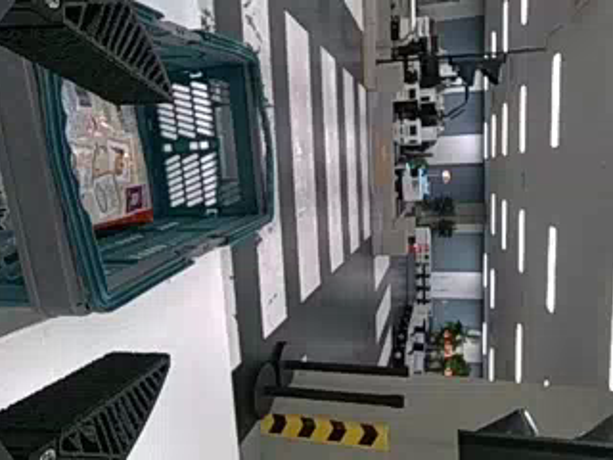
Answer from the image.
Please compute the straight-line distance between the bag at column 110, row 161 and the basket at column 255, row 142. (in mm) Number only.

166

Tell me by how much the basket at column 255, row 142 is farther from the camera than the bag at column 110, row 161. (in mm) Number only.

91

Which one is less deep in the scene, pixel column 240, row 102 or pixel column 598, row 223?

pixel column 240, row 102

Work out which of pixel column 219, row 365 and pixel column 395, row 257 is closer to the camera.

pixel column 219, row 365

